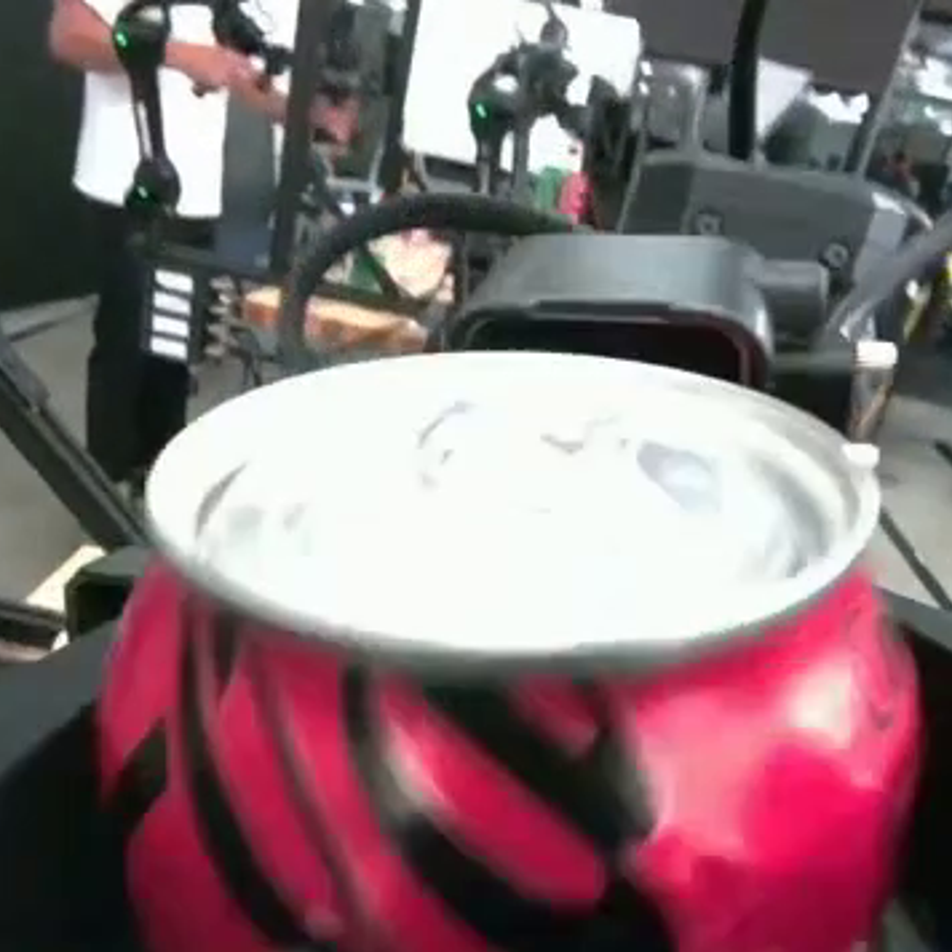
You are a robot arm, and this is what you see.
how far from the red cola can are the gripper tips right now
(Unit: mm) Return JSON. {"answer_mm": 57}
